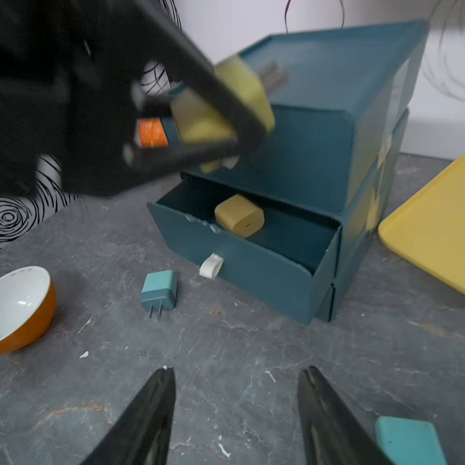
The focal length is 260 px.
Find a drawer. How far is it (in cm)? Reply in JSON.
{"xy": [280, 265], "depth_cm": 19.0}
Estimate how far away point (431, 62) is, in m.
0.435
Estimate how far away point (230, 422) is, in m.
0.249
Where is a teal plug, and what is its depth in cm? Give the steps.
Pixel: (159, 288)
Edges: (141, 293), (176, 293)
Size in pixels = 176 − 141 = 35 px
Actual size ≈ 4.6 cm
Depth = focal length × actual size ÷ size in pixels = 260 × 4.6 ÷ 35 = 34.2 cm
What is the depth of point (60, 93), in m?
0.071
